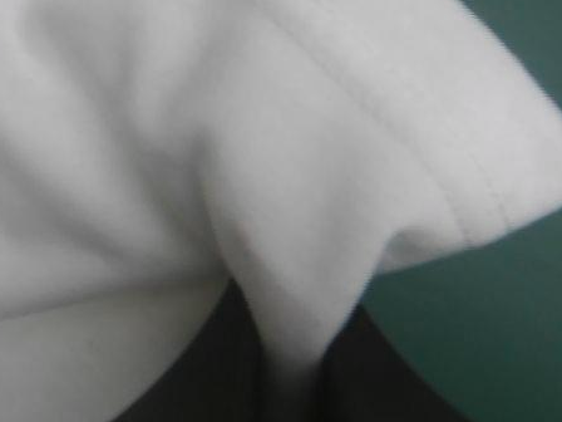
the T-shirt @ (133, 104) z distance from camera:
12.7 centimetres.
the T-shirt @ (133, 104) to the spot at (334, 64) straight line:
4.2 centimetres.
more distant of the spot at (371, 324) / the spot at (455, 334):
The spot at (455, 334).
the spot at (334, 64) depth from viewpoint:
11.6 centimetres.
